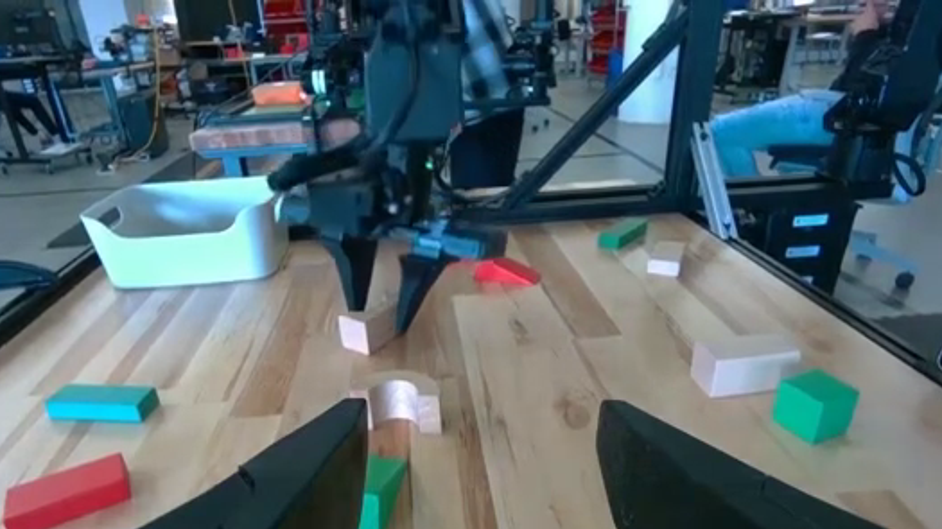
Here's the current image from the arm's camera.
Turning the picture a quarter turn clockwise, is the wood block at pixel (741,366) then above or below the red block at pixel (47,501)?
below
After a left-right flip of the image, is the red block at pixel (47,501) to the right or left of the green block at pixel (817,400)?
right
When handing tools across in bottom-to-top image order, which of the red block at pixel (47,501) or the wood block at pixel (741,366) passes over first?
the red block
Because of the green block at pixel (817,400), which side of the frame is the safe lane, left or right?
left
